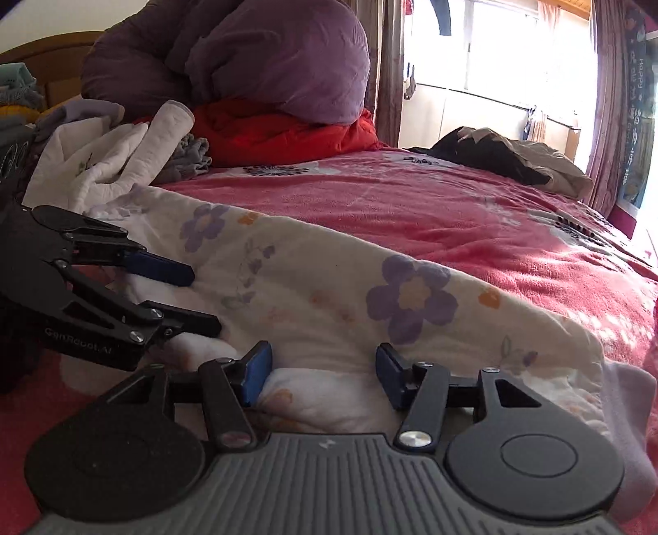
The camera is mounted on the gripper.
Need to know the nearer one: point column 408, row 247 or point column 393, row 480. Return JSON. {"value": "point column 393, row 480"}
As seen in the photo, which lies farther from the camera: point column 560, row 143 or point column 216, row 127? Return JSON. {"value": "point column 560, row 143"}
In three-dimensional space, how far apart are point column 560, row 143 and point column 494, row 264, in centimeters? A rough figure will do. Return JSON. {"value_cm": 349}
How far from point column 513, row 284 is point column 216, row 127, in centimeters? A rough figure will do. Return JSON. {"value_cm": 60}
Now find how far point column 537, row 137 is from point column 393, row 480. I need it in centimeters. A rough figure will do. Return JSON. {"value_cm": 357}
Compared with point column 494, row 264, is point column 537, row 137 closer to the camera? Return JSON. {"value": false}
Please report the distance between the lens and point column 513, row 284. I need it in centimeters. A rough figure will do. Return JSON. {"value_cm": 24}
